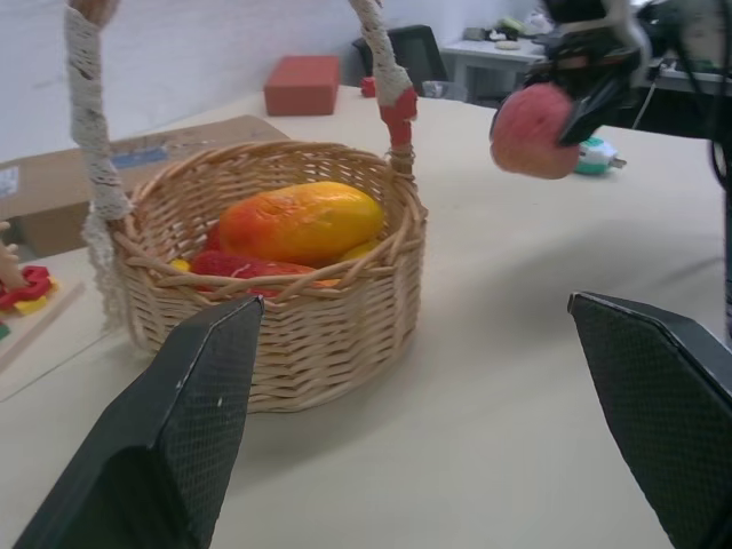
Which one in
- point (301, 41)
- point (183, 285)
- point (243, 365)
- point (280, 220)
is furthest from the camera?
point (301, 41)

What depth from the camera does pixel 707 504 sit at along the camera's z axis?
0.06 meters

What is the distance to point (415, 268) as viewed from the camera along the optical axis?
26.9 cm

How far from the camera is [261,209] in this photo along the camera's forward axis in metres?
0.29

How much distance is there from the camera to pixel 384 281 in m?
0.24

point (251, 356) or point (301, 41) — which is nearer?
point (251, 356)

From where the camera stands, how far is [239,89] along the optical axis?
2.711 ft

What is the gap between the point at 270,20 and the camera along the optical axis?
0.83m

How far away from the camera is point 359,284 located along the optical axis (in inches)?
8.86

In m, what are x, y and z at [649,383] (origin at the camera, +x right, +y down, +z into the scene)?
(0.047, 0.018, 0.074)

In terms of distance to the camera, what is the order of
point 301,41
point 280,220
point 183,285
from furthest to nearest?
point 301,41 → point 280,220 → point 183,285

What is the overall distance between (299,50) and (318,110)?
19.0cm

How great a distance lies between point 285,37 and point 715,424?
0.95 m

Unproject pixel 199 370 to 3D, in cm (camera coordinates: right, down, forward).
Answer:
(-2.5, 1.4, 6.7)

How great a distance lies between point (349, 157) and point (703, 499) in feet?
1.02

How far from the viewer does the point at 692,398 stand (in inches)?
2.51

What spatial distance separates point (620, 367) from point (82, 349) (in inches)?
13.82

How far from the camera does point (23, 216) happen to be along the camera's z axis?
16.52 inches

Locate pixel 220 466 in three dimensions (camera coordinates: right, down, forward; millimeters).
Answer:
(-23, 30, 72)

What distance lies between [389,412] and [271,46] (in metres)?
0.79

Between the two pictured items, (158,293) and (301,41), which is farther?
(301,41)

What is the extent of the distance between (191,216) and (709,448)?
13.07 inches
